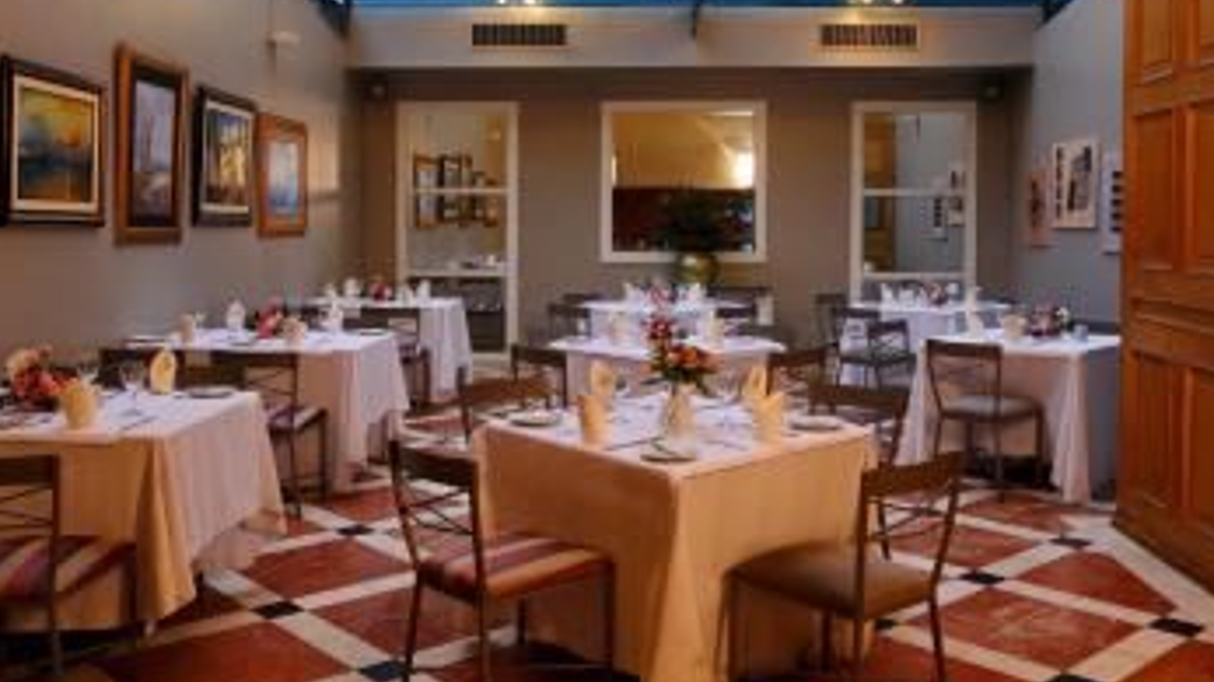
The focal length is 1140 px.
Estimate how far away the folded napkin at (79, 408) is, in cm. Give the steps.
Opposite edges: (79, 378), (79, 431)
Physical size ≈ 17.4 cm
Apparent size = 431 - 378 = 53 px
Distance = focal length · physical size / apparent size = 1140 · 17.4 / 53 = 374.3 cm
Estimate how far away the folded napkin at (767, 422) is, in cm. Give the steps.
Opposite edges: (768, 394), (770, 445)
Physical size ≈ 16.6 cm
Apparent size = √((770 - 768)² + (445 - 394)²) = 51 px
Distance = focal length · physical size / apparent size = 1140 · 16.6 / 51 = 371.1 cm
